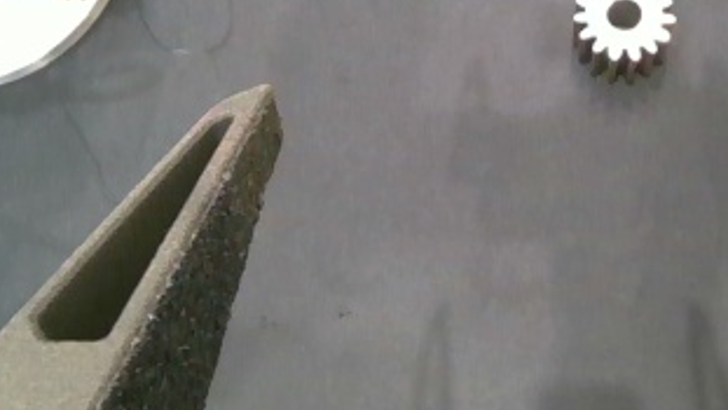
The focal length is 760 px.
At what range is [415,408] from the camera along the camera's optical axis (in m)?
0.315

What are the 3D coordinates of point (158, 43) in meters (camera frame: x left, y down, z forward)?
(0.095, -0.077, 0.376)

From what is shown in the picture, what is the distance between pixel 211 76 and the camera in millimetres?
366

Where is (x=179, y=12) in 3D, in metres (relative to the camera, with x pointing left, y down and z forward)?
(0.086, -0.092, 0.377)

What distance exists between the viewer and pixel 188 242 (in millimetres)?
96

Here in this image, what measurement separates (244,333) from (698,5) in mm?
245

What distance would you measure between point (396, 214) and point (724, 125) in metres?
0.147

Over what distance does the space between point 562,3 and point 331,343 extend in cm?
18.1

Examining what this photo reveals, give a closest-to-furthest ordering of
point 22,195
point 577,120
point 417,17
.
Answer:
1. point 577,120
2. point 417,17
3. point 22,195

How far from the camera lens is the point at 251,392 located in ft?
1.088

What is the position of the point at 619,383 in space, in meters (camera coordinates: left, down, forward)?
(-0.102, 0.072, 0.298)

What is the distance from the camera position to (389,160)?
0.338 metres

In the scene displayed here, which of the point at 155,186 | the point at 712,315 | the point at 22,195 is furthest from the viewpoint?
the point at 22,195

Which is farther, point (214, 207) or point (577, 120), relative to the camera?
point (577, 120)

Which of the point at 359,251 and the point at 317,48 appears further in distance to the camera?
the point at 317,48

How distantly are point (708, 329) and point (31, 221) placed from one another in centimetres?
29.7

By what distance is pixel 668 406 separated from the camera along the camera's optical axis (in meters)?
0.291

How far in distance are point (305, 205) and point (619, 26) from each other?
157 mm

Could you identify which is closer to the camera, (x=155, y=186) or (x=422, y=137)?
(x=155, y=186)

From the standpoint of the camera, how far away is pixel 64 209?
368 millimetres

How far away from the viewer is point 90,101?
0.377 meters

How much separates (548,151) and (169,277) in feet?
0.835

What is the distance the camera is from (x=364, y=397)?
0.320 metres
